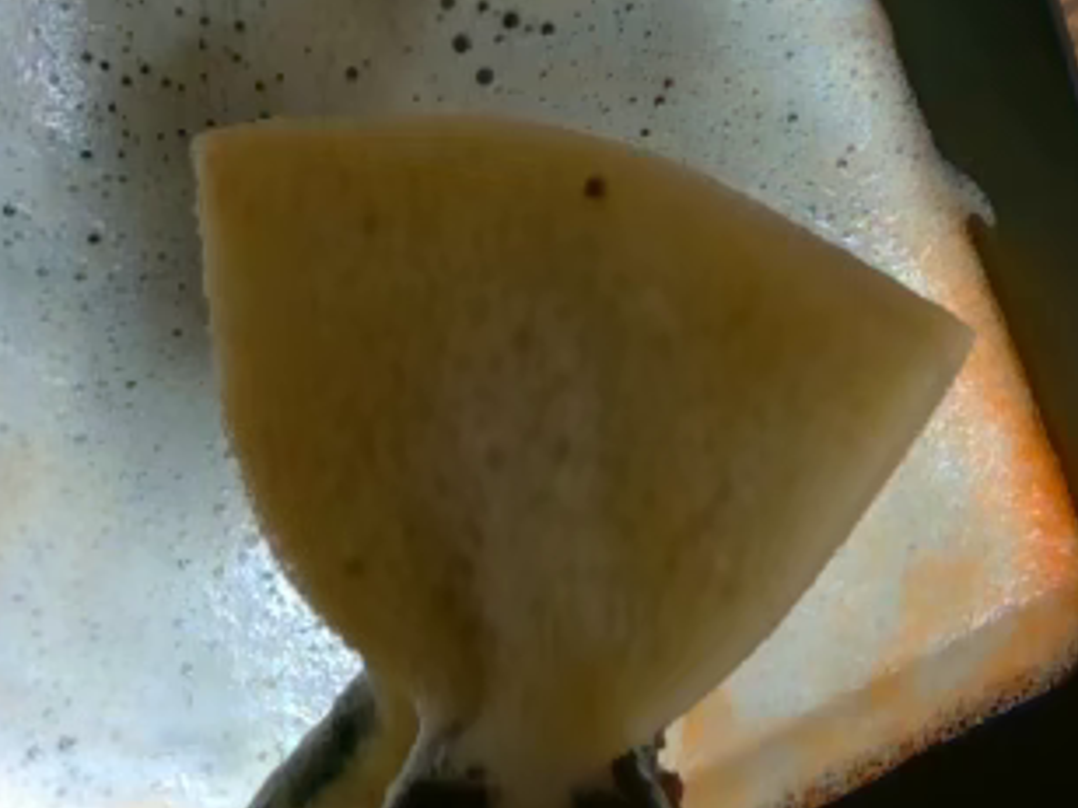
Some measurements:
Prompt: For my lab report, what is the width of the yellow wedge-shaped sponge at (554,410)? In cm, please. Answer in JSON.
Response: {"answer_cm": 5.8}

